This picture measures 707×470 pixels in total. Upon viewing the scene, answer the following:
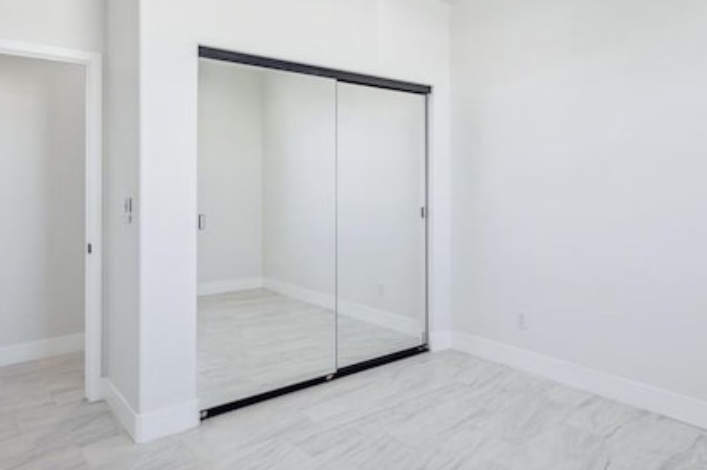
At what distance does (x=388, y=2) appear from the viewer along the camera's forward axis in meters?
3.98

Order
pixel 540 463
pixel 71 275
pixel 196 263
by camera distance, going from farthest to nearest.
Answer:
pixel 71 275 → pixel 196 263 → pixel 540 463

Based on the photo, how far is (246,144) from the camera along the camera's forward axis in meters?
3.66

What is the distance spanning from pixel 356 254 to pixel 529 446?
1855 millimetres

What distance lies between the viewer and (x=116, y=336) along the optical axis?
11.6ft

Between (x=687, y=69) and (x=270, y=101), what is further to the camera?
(x=270, y=101)

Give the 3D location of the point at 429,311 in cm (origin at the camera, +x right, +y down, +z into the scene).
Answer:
(65, 63, 453)

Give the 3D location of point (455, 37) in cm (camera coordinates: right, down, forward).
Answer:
(86, -166, 434)

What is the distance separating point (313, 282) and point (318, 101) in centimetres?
131

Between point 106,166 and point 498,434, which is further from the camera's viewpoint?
point 106,166

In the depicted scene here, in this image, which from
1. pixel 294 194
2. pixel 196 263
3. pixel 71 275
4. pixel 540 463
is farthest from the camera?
pixel 71 275

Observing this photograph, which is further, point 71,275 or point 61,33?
point 71,275

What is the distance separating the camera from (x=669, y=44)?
9.59ft

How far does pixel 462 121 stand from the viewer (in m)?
4.35

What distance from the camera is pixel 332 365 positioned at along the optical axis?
4.01 m

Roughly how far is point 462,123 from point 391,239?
1.12 metres

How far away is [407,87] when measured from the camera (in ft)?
13.9

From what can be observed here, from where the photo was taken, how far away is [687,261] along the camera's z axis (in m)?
2.96

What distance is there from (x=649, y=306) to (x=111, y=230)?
3.35 meters

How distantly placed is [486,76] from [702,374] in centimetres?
252

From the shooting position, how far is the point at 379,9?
3938 millimetres

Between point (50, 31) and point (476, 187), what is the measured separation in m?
3.07

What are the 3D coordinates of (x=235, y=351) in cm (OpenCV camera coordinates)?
(-73, 73, 369)
